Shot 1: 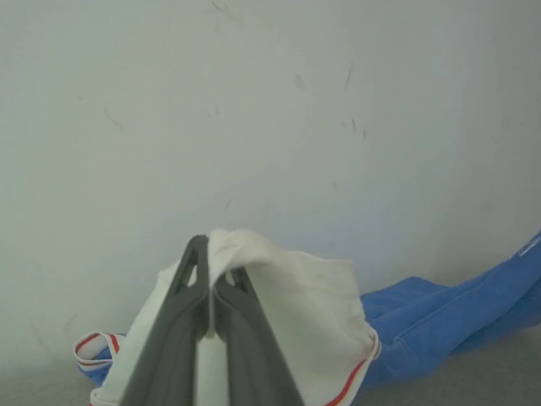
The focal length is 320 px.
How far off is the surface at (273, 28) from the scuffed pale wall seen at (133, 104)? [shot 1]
14.8 cm.

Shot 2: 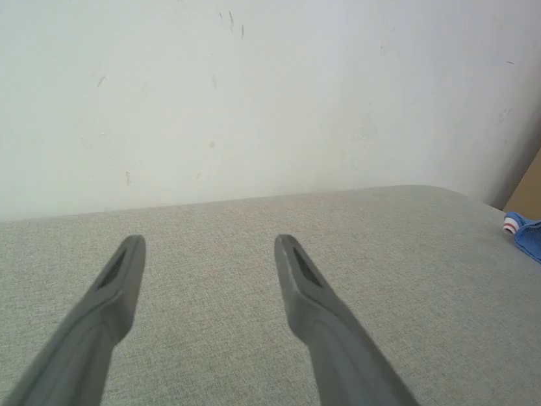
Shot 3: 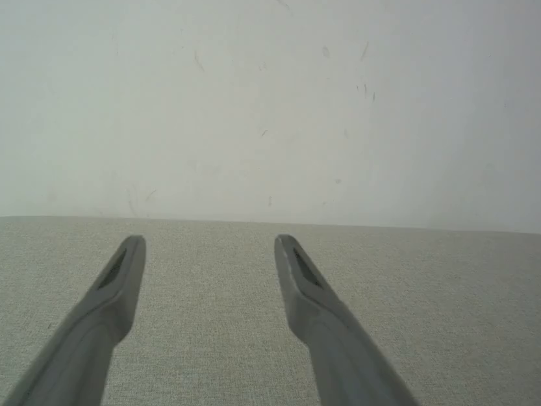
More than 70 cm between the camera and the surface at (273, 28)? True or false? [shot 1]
False.

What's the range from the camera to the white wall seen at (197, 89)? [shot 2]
41.3 cm.

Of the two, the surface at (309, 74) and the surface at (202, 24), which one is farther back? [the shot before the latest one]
The surface at (309, 74).

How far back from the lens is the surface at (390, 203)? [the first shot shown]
46.4 cm.

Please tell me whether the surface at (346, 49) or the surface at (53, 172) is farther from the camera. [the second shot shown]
The surface at (346, 49).

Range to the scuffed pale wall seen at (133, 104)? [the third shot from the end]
28.0 cm.

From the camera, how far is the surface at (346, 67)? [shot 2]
51.1 cm.

